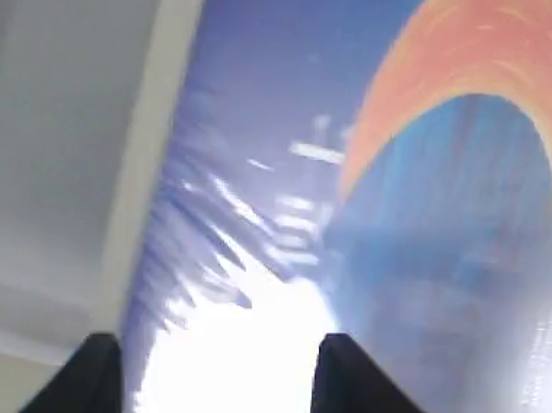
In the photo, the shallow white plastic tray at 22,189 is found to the left of the gripper.
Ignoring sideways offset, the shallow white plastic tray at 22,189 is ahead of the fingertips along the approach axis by 12.6 centimeters.
